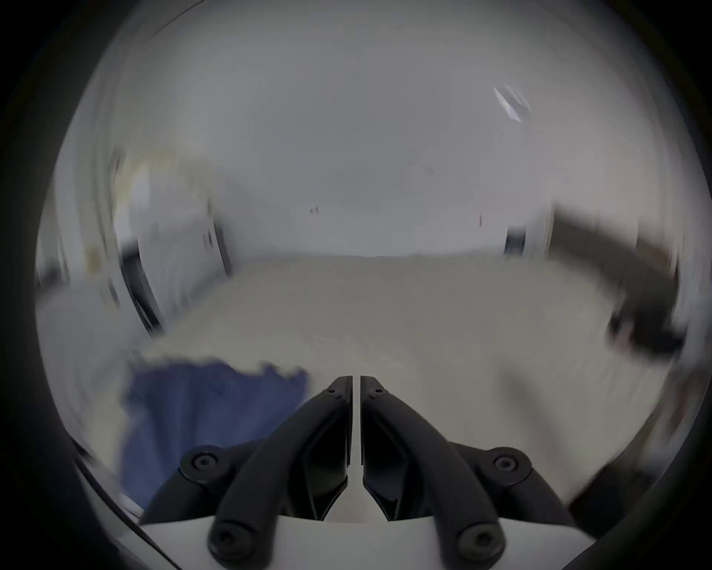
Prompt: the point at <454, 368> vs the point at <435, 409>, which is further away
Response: The point at <454, 368>

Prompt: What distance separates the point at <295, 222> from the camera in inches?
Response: Approximately 44.9in

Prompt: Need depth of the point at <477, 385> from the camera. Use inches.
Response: Approximately 15.2in

